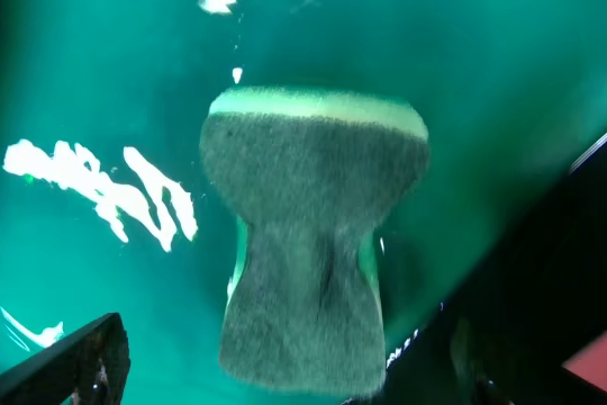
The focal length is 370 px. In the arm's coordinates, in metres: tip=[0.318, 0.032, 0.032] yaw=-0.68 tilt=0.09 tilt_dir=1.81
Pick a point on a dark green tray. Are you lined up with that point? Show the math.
Dark green tray: pixel (65, 270)
Where the gripper would land: (290, 308)
Offset right in the picture ≈ -0.090 m
Offset up in the picture ≈ -0.011 m, after correcting for the viewing angle (in raw pixels, the point is above the landing spot)
Picture right, in the arm's axes = (cos(yaw), sin(yaw)) = (cos(-0.68), sin(-0.68)) = (0.778, -0.629)
Picture up, in the arm's axes = (-sin(yaw), cos(yaw)) = (0.629, 0.778)
Move = offset right × picture right + offset up × picture up = -0.090 × (0.778, -0.629) + (-0.011) × (0.629, 0.778) = (-0.077, 0.048) m
Goal = tip + move = (0.318, 0.032) + (-0.077, 0.048) = (0.241, 0.080) m
Length of the move = √((-0.077)² + 0.048²) = 0.091 m
Lined up (within 0.02 m)? 0.091 ≥ 0.02, so no
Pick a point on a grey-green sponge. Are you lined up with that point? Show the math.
Grey-green sponge: pixel (313, 236)
Where the gripper would land: (290, 308)
Offset right in the picture ≈ 0.005 m
Offset up in the picture ≈ 0.024 m
Picture right, in the arm's axes = (cos(yaw), sin(yaw)) = (cos(-0.68), sin(-0.68)) = (0.778, -0.629)
Picture up, in the arm's axes = (-sin(yaw), cos(yaw)) = (0.629, 0.778)
Move = offset right × picture right + offset up × picture up = 0.005 × (0.778, -0.629) + 0.024 × (0.629, 0.778) = (0.019, 0.016) m
Goal = tip + move = (0.318, 0.032) + (0.019, 0.016) = (0.337, 0.048) m
Length of the move = √(0.019² + 0.016²) = 0.025 m
Lined up (within 0.02 m)? 0.025 ≥ 0.02, so no
